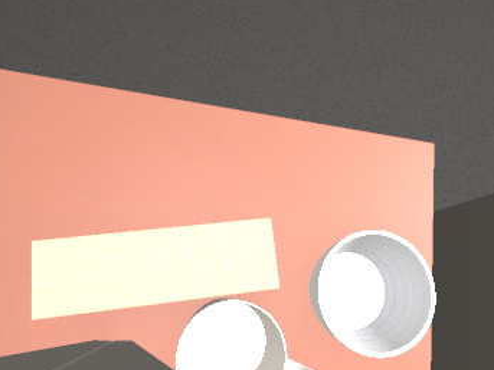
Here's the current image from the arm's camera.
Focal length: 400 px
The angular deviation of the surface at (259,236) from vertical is 90°.
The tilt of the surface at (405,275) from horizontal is 81°.
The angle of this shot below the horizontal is 75°.
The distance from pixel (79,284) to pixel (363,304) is 28.6 centimeters.
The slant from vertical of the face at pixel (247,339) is 90°.
